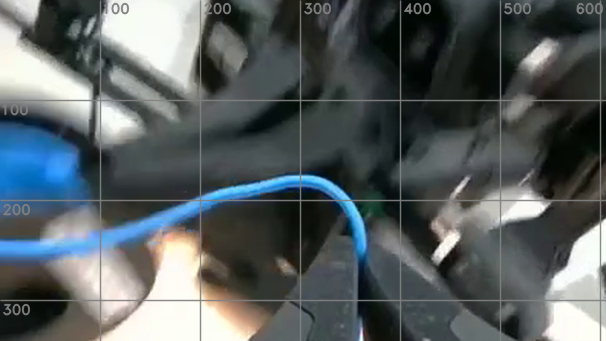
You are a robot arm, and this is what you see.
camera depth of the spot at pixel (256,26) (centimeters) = 19.1
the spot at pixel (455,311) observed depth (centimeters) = 7.2
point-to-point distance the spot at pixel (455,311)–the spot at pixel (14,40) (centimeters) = 192.0
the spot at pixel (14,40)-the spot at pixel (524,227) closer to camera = spot at pixel (524,227)
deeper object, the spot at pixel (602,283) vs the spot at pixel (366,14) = spot at pixel (602,283)
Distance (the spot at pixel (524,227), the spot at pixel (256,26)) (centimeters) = 41.3
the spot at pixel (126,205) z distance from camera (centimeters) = 12.4
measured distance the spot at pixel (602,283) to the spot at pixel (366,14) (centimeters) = 274.4
